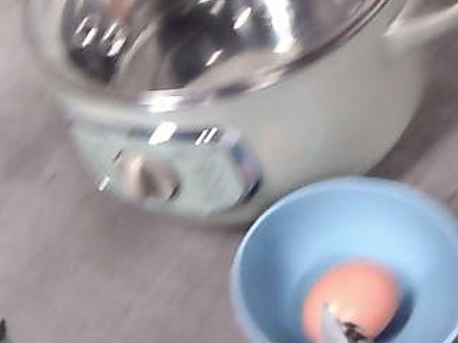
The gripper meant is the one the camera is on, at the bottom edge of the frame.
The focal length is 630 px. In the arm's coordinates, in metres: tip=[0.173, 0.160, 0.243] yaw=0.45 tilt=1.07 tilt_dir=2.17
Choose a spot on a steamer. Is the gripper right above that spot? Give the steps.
Steamer: at (271, 119)
Spot straight below the gripper: below the image
Offset right in the image ≈ 0.024 m
Offset up in the image ≈ 0.183 m
Image right, in the arm's axes = (cos(yaw), sin(yaw)) = (cos(0.45), sin(0.45)) = (0.900, 0.435)
Image up, in the arm's axes = (-sin(yaw), cos(yaw)) = (-0.435, 0.900)
Move = offset right × image right + offset up × image up = 0.024 × (0.900, 0.435) + 0.183 × (-0.435, 0.900) = (-0.058, 0.175) m
Goal = tip + move = (0.173, 0.160) + (-0.058, 0.175) = (0.115, 0.335) m
Length of the move = √((-0.058)² + 0.175²) = 0.184 m
Lined up (within 0.02 m)? 0.184 ≥ 0.02, so no
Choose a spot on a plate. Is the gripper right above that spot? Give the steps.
Plate: at (412, 239)
Spot straight below the gripper: below the image
Offset right in the image ≈ 0.089 m
Offset up in the image ≈ 0.150 m
Image right, in the arm's axes = (cos(yaw), sin(yaw)) = (cos(0.45), sin(0.45)) = (0.900, 0.435)
Image up, in the arm's axes = (-sin(yaw), cos(yaw)) = (-0.435, 0.900)
Move = offset right × image right + offset up × image up = 0.089 × (0.900, 0.435) + 0.150 × (-0.435, 0.900) = (0.015, 0.174) m
Goal = tip + move = (0.173, 0.160) + (0.015, 0.174) = (0.188, 0.334) m
Length of the move = √(0.015² + 0.174²) = 0.175 m
Lined up (within 0.02 m)? 0.175 ≥ 0.02, so no
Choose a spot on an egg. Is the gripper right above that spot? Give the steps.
Egg: at (352, 294)
Spot straight below the gripper: below the image
Offset right in the image ≈ 0.051 m
Offset up in the image ≈ 0.117 m
Image right, in the arm's axes = (cos(yaw), sin(yaw)) = (cos(0.45), sin(0.45)) = (0.900, 0.435)
Image up, in the arm's axes = (-sin(yaw), cos(yaw)) = (-0.435, 0.900)
Move = offset right × image right + offset up × image up = 0.051 × (0.900, 0.435) + 0.117 × (-0.435, 0.900) = (-0.005, 0.127) m
Goal = tip + move = (0.173, 0.160) + (-0.005, 0.127) = (0.168, 0.287) m
Length of the move = √((-0.005)² + 0.127²) = 0.127 m
Lined up (within 0.02 m)? 0.127 ≥ 0.02, so no
